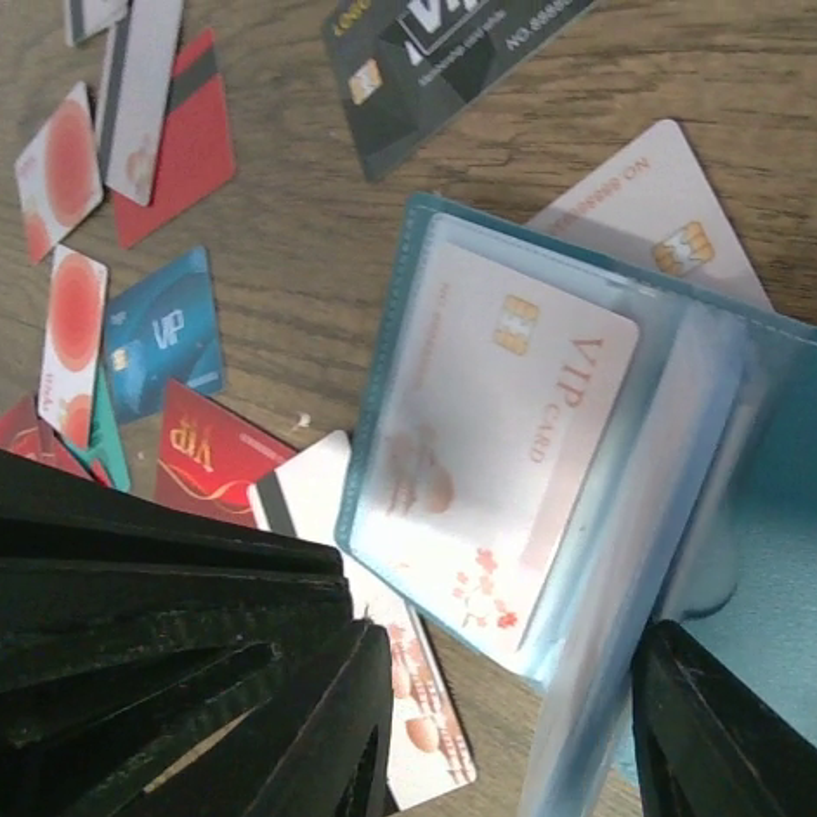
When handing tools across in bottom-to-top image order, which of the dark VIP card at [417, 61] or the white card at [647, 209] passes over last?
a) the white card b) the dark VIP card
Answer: b)
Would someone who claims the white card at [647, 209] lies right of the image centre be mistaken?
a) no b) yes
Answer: a)
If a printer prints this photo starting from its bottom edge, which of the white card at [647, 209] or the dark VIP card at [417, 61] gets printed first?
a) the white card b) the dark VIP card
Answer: a)
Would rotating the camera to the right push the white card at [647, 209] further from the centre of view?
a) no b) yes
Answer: a)
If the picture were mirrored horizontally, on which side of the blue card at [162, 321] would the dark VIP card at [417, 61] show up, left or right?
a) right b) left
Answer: b)
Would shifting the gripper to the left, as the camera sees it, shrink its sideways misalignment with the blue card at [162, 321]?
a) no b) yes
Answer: b)
